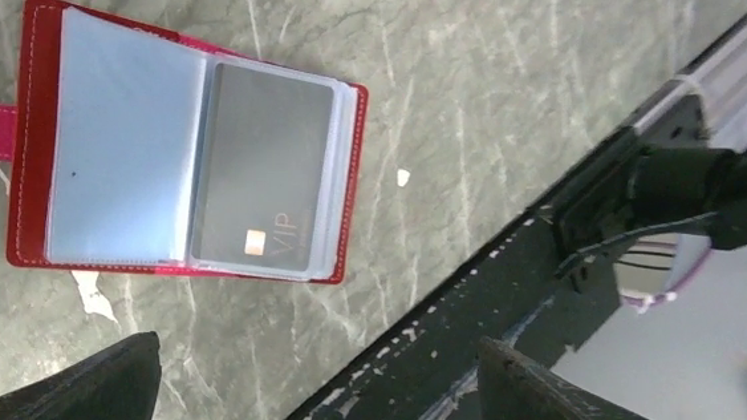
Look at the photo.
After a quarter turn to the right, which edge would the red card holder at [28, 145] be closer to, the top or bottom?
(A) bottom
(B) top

B

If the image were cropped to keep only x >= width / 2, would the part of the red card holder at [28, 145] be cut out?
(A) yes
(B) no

A

